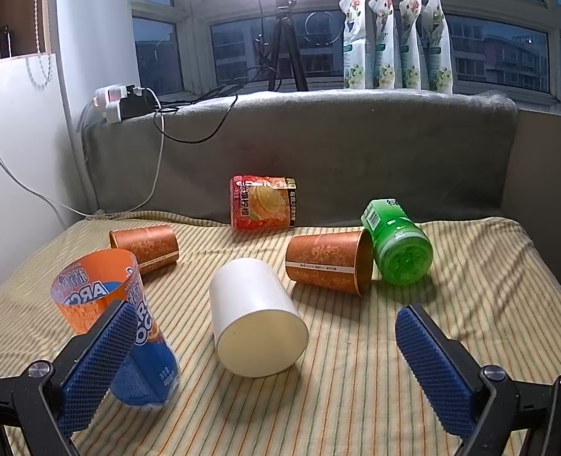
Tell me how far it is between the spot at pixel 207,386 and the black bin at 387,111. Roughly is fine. Not in view
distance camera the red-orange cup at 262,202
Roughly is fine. Roughly 447 mm
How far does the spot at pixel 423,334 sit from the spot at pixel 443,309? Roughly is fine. Roughly 241 mm
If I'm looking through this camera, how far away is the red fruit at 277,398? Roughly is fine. Red fruit not visible
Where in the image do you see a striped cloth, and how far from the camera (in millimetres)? 313,427, 194 mm
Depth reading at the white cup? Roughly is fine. Roughly 220 mm
